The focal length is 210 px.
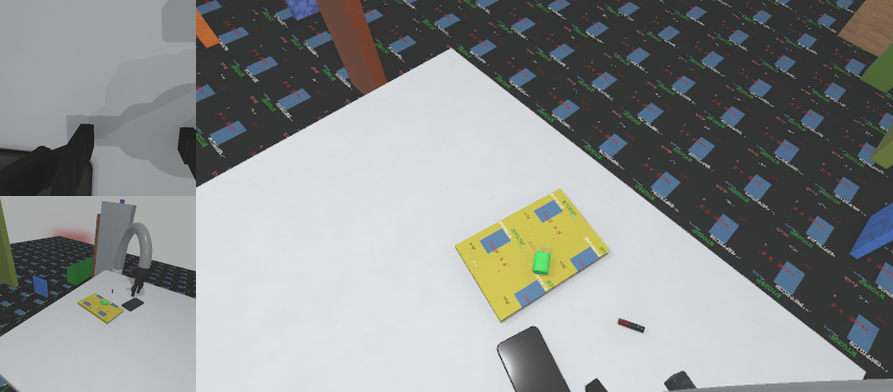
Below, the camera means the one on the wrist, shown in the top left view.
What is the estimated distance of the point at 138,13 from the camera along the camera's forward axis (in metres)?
0.13

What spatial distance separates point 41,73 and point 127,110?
67 millimetres

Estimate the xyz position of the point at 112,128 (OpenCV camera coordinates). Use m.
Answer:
(0.011, 0.023, 0.157)

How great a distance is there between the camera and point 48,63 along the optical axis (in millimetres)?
152

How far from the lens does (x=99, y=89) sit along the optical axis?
0.495 ft

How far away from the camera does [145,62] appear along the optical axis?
14.0 cm

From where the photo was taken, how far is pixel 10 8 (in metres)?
0.14

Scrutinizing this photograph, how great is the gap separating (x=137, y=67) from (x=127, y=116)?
0.120 ft

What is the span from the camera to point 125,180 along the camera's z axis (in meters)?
0.17

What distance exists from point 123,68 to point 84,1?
5.0 centimetres

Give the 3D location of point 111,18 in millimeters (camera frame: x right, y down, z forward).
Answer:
(9, -52, 136)

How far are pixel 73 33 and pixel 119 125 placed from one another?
7.2 cm

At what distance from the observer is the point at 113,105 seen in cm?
15.2

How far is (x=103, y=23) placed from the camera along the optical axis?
0.452 ft

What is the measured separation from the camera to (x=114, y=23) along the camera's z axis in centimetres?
13.7

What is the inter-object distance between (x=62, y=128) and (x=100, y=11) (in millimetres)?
88

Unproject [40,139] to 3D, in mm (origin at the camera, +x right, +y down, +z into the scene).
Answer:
(-44, 32, 170)
